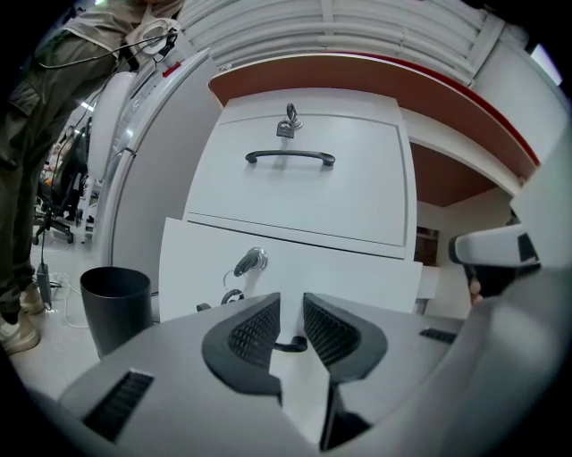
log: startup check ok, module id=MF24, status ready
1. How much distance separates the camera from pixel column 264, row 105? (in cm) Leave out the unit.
18.8
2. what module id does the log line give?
the module id is MF24.
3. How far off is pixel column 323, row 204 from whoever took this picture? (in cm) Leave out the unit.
14.9
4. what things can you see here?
white drawers, padlock, keys, dark bin, gripper fingers, person's legs
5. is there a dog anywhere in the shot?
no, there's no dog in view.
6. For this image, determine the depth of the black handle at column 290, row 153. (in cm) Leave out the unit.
14.7
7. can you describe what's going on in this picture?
a gripper with two dark ribbed fingers is in front of a white cabinet with drawers. the top drawer has a black handle with a padlock above it, and keys hang from a lock on the panel below. a person in dark trousers stands off to the left near a dark bin.
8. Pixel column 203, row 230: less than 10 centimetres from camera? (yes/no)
No.
